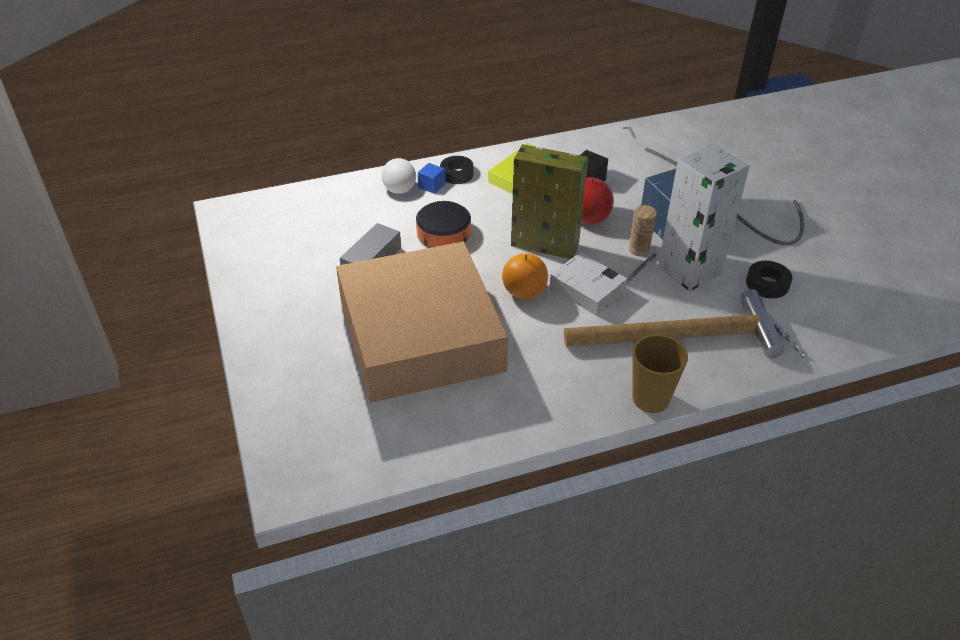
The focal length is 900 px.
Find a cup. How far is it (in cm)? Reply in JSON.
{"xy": [661, 359], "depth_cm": 114.9}
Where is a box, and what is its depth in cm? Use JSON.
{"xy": [588, 283], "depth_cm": 128.4}
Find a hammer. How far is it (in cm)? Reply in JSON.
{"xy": [689, 328], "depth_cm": 122.7}
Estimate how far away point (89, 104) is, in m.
3.22
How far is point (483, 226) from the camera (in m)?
1.42
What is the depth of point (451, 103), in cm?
323.3
